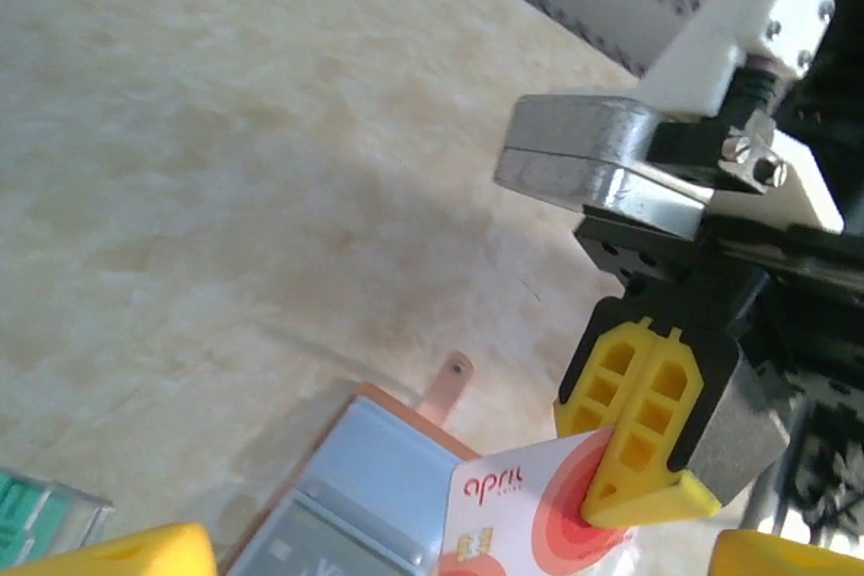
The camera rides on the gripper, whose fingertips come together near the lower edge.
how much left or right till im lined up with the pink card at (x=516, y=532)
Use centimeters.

1.6 centimeters right

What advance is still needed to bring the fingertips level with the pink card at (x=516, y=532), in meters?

around 0.054 meters

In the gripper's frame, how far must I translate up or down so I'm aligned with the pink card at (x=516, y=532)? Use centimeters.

4.7 centimeters down

